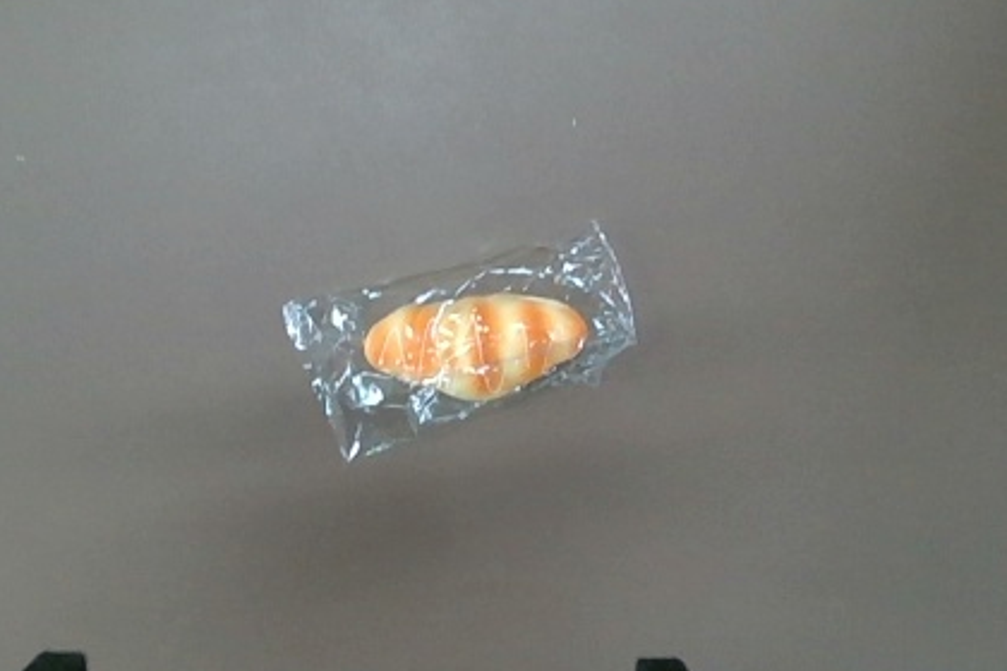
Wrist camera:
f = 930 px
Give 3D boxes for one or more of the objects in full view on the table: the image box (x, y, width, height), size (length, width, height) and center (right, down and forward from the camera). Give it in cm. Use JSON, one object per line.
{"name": "plastic wrapped bread", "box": [283, 225, 352, 235], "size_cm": [20.0, 10.0, 2.4], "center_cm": [-2.1, 0.6, 55.7]}

